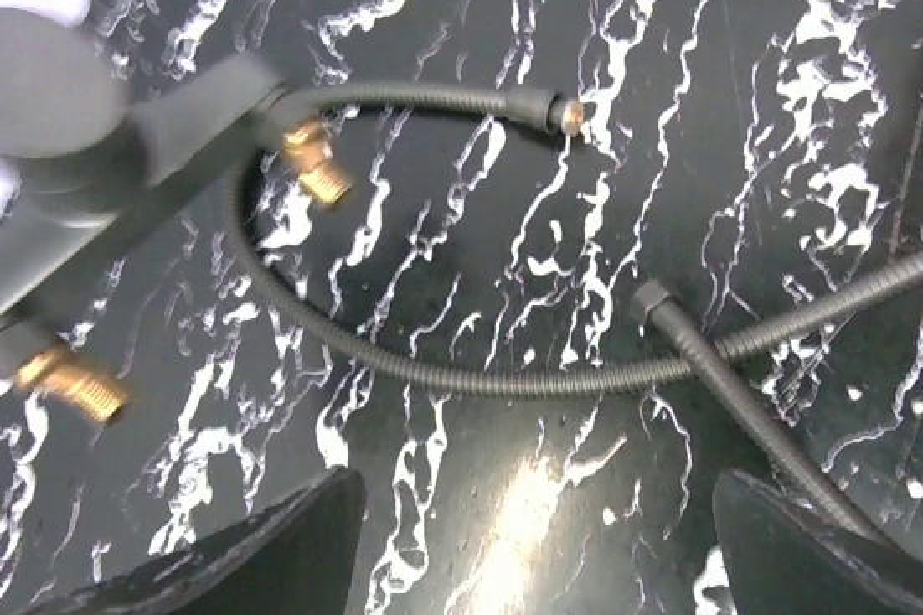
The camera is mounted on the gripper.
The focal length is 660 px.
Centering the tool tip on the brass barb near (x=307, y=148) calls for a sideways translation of 10 cm to the left.
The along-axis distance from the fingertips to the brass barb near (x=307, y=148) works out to 18 cm.
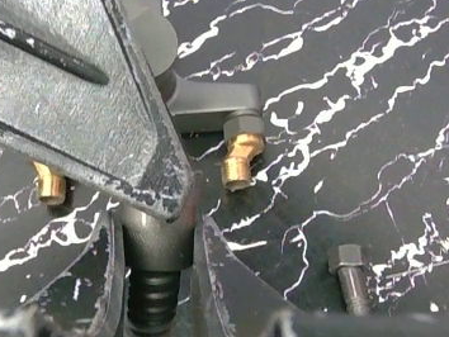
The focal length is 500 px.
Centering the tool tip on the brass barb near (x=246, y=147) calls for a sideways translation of 5 cm to the right.
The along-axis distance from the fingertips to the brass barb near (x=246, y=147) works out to 15 cm.
